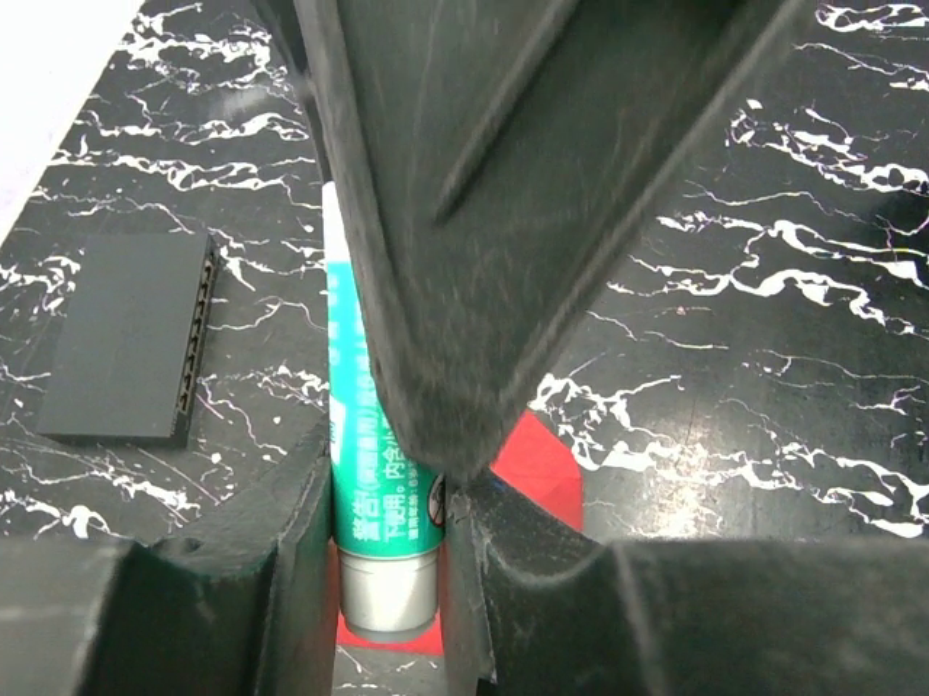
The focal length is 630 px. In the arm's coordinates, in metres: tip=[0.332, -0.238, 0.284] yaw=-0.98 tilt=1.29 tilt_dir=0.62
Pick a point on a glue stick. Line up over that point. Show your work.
Glue stick: pixel (385, 492)
Spot straight below the gripper: (387, 428)
Gap right in the image: about 0.005 m
Gap up in the image: about -0.024 m
Image right, in the arm's axes = (cos(yaw), sin(yaw)) = (cos(-0.98), sin(-0.98)) = (0.557, -0.830)
Image up, in the arm's axes = (-sin(yaw), cos(yaw)) = (0.830, 0.557)
Move = gap right * image right + gap up * image up = 0.005 * (0.557, -0.830) + (-0.024) * (0.830, 0.557) = (-0.017, -0.018) m
New position = tip + move = (0.332, -0.238) + (-0.017, -0.018) = (0.315, -0.256) m
Distance to move = sqrt((-0.017)^2 + (-0.018)^2) = 0.025 m
Lined up before the move (within 0.02 m)? 0.025 >= 0.02, so no
